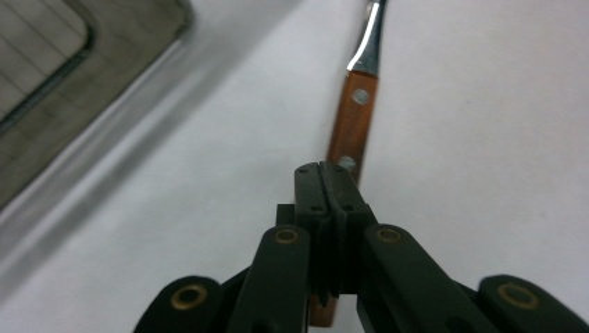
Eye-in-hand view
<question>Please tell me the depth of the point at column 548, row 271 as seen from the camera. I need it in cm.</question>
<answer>12.3 centimeters</answer>
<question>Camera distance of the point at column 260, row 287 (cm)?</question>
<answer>5.4 centimeters</answer>
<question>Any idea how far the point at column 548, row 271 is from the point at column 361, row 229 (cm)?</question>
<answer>10.4 centimeters</answer>
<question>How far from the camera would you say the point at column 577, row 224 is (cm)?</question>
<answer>12.5 centimeters</answer>
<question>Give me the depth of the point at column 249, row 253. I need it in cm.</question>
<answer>11.7 centimeters</answer>
